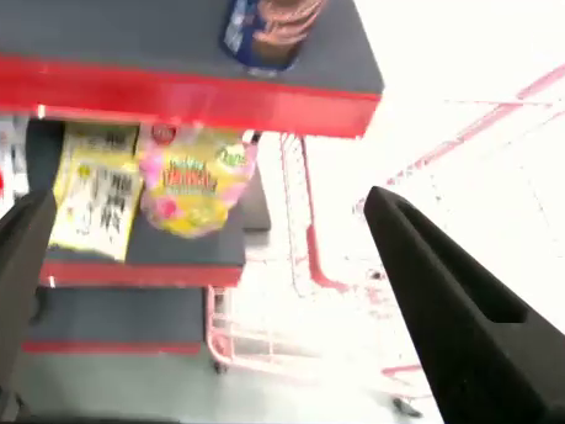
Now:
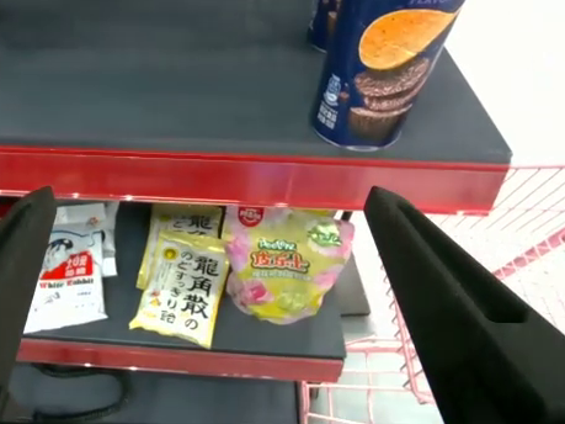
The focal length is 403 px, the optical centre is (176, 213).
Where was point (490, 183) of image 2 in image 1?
[366, 110]
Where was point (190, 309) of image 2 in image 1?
[105, 225]
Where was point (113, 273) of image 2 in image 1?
[26, 188]
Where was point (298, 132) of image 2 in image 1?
[207, 49]
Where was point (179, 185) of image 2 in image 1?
[89, 100]
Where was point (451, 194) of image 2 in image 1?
[335, 119]
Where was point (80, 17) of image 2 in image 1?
out of view
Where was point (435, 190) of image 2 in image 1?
[322, 115]
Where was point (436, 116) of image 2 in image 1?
[330, 45]
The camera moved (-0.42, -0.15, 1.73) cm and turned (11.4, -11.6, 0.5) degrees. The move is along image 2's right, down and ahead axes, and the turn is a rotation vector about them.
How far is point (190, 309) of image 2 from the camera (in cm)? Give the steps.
In image 1: (105, 225)
Lens distortion: small
Without the rotation = (105, 225) rotated by (-11.4, 11.6, -0.5) degrees = (187, 307)
Disparity in x = 187 - 190 = -3 px, too small to triangulate
Depth ≈ 67.4 cm
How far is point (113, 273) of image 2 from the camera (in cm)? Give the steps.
In image 1: (26, 188)
Lens distortion: small
Without the rotation = (26, 188) rotated by (-11.4, 11.6, -0.5) degrees = (113, 269)
Disparity in y = 269 - 273 = -4 px, too small to triangulate
Depth ≈ 71.6 cm
